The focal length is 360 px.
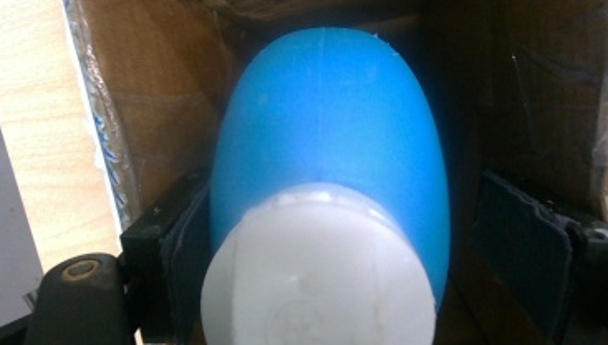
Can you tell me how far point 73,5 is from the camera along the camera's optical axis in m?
0.071

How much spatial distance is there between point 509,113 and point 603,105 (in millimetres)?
36

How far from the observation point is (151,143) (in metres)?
0.087

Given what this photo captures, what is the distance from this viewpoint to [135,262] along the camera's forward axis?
66 mm

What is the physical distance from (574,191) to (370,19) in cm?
15.6

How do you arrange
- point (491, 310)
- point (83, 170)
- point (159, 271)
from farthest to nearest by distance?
point (83, 170)
point (491, 310)
point (159, 271)

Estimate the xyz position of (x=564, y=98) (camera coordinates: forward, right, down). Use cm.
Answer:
(7.6, 5.7, -1.6)

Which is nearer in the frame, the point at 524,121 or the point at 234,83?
the point at 524,121

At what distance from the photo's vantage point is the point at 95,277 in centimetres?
6.3

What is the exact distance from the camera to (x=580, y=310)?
6.3cm

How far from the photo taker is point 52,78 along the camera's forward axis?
10.64 inches

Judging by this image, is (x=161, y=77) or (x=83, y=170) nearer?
(x=161, y=77)

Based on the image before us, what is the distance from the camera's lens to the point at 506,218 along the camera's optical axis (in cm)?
7.9

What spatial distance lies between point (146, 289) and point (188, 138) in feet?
0.147

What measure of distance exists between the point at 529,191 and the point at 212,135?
0.086 meters

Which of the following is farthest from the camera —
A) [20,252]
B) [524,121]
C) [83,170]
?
[20,252]

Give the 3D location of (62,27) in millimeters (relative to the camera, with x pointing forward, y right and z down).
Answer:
(262, -176, -106)

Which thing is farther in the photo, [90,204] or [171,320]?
[90,204]

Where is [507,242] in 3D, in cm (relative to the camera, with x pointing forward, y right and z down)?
(7.9, 4.6, 1.6)

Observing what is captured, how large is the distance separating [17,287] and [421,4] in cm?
133.2

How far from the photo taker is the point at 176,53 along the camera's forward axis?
10.3 cm

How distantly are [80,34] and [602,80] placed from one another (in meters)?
0.101

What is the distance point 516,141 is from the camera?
0.086 m
